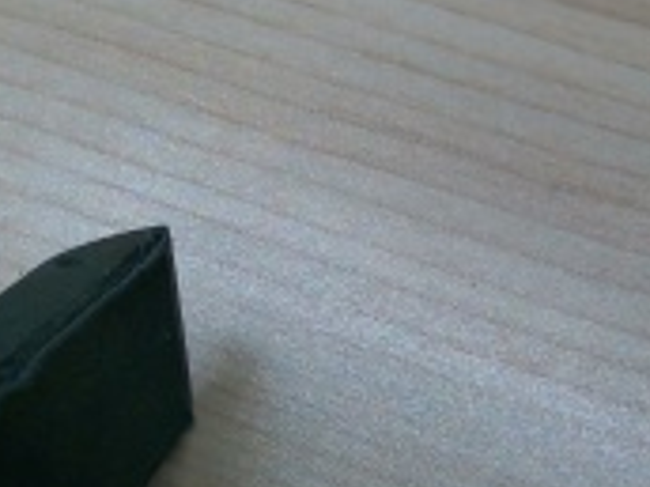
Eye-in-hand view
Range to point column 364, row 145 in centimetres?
11.3

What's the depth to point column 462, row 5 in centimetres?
12.0

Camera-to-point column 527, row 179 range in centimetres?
10.6

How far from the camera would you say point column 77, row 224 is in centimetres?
11.7

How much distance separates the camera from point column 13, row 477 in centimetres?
6.4

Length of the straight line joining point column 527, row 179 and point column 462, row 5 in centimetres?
3.1

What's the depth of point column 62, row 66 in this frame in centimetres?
12.9

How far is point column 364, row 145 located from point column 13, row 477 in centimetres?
6.3

